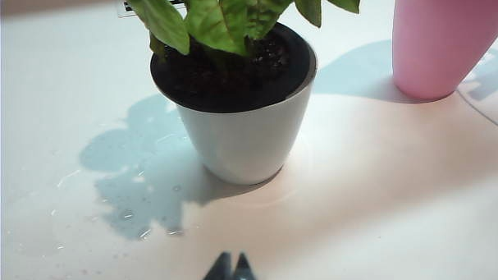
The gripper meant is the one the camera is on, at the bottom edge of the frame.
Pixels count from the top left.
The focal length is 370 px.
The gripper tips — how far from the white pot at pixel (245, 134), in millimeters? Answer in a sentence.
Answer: The Euclidean distance from the gripper fingertips to the white pot at pixel (245, 134) is 203 mm.
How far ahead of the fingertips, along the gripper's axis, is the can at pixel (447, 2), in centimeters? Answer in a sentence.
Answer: Moving straight along its axis, the tool tip reaches the level of the can at pixel (447, 2) after 31.0 cm.
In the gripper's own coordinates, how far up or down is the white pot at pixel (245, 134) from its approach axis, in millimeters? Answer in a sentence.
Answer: In gripper coordinates, the vertical correction needed to align with the white pot at pixel (245, 134) is 75 mm down.
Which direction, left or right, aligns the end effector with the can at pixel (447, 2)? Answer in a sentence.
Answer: To bring the tool in line with the can at pixel (447, 2), nudge it right.
